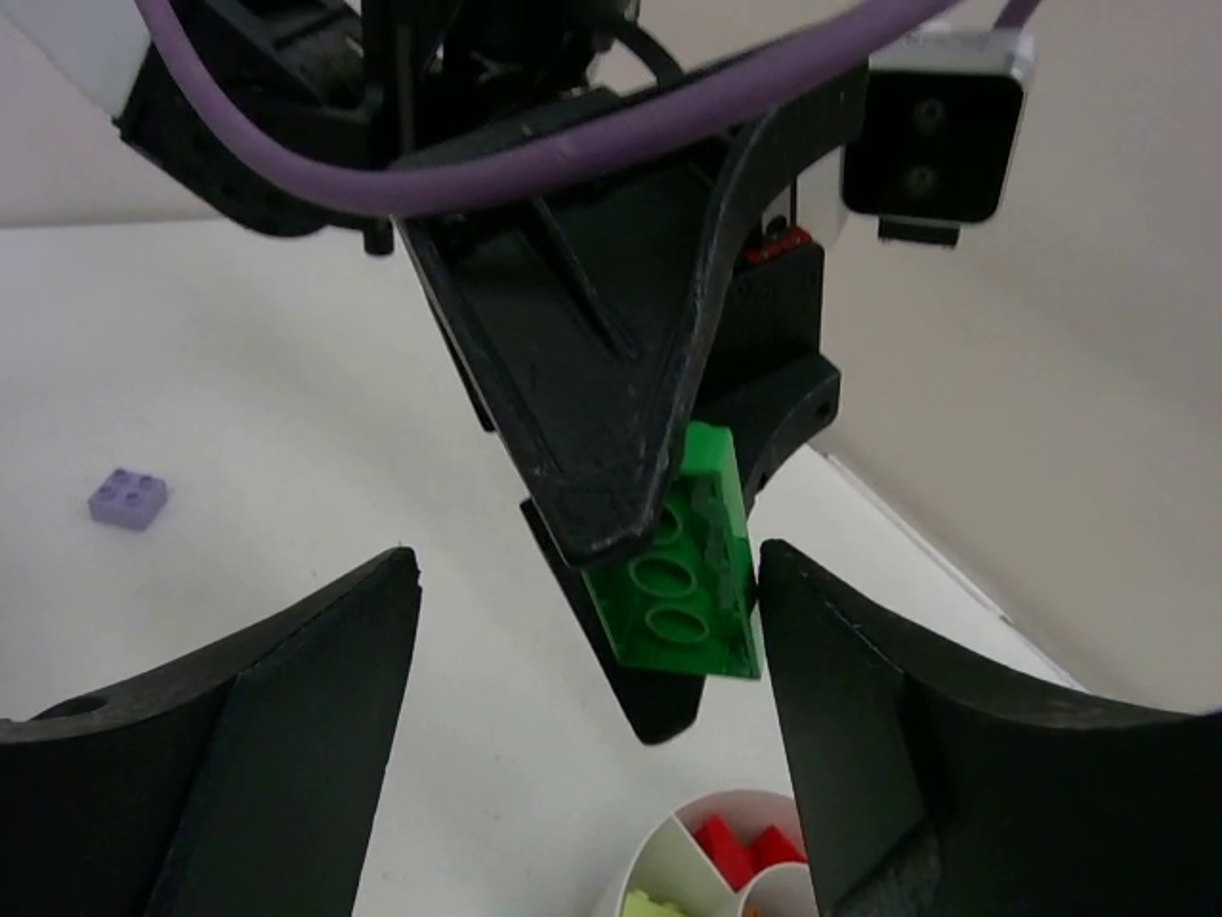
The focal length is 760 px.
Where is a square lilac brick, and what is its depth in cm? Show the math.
Location: (128, 501)
Endpoints: (121, 525), (134, 473)
Span in pixels = sqrt((134 - 121)^2 + (525 - 473)^2) = 54 px
Physical span ≈ 3.3 cm
Depth = focal length * physical span / span in pixels = 760 * 3.3 / 54 = 46.4 cm
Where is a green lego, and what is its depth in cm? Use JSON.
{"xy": [676, 602], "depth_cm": 14.5}
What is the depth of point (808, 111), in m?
0.15
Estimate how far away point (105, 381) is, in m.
0.56
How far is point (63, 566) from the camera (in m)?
0.44
